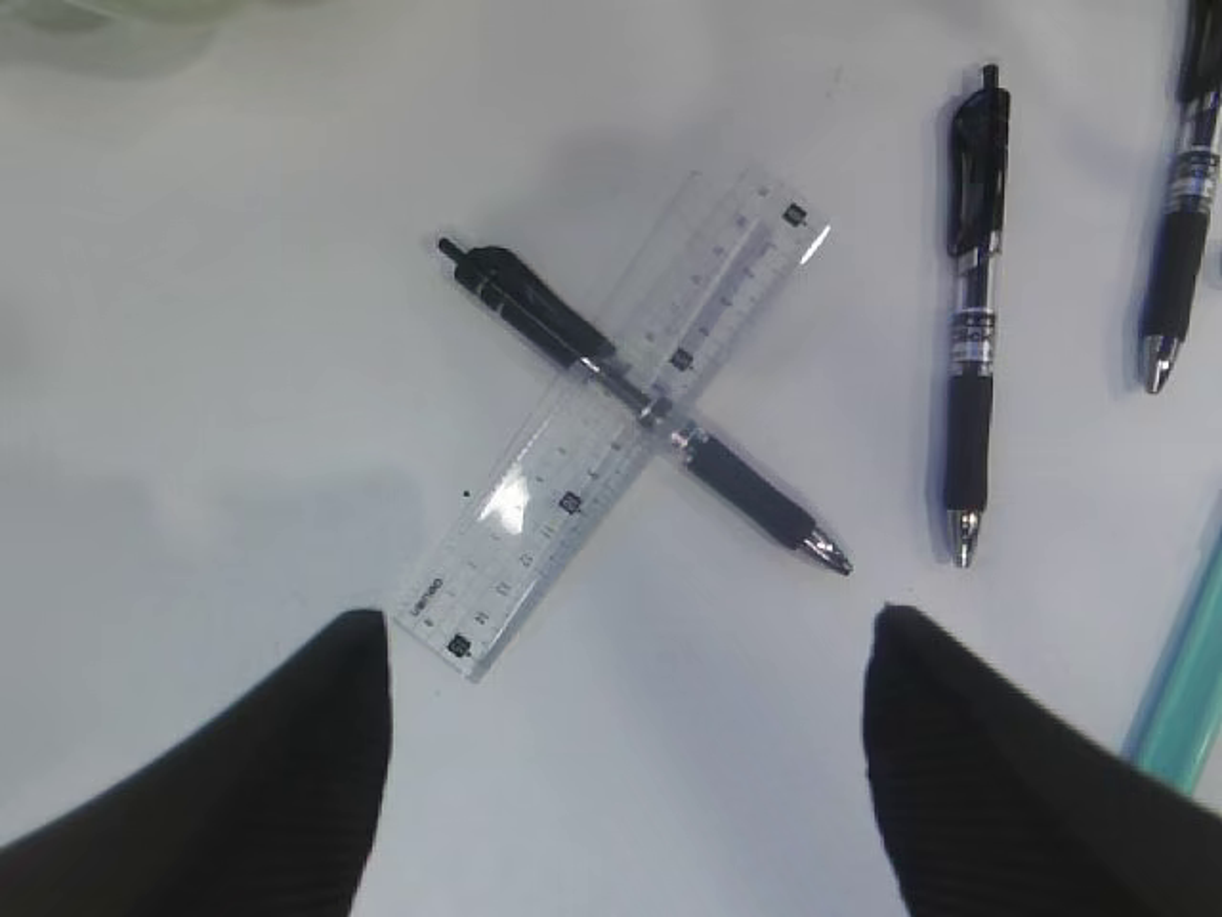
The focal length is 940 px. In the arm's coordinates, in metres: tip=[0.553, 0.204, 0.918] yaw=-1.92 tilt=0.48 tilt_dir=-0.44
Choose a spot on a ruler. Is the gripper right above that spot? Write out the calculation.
Ruler: pixel (722, 249)
Spot straight below the gripper: (597, 597)
Gap right in the picture: about 0.034 m
Gap up in the picture: about 0.097 m
Picture right, in the arm's axes = (cos(yaw), sin(yaw)) = (cos(-1.92), sin(-1.92)) = (-0.342, -0.940)
Picture up, in the arm's axes = (-sin(yaw), cos(yaw)) = (0.940, -0.342)
Move = gap right * picture right + gap up * picture up = 0.034 * (-0.342, -0.940) + 0.097 * (0.940, -0.342) = (0.080, -0.065) m
New position = tip + move = (0.553, 0.204) + (0.080, -0.065) = (0.633, 0.139) m
Distance to move = sqrt(0.080^2 + (-0.065)^2) = 0.103 m
Lined up (within 0.02 m)? 0.103 >= 0.02, so no
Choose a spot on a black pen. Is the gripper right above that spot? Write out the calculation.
Black pen: pixel (982, 119)
Spot straight below the gripper: (597, 597)
Gap right in the picture: about 0.110 m
Gap up in the picture: about 0.139 m
Picture right, in the arm's axes = (cos(yaw), sin(yaw)) = (cos(-1.92), sin(-1.92)) = (-0.342, -0.940)
Picture up, in the arm's axes = (-sin(yaw), cos(yaw)) = (0.940, -0.342)
Move = gap right * picture right + gap up * picture up = 0.110 * (-0.342, -0.940) + 0.139 * (0.940, -0.342) = (0.093, -0.151) m
New position = tip + move = (0.553, 0.204) + (0.093, -0.151) = (0.646, 0.053) m
Distance to move = sqrt(0.093^2 + (-0.151)^2) = 0.177 m
Lined up (within 0.02 m)? 0.177 >= 0.02, so no
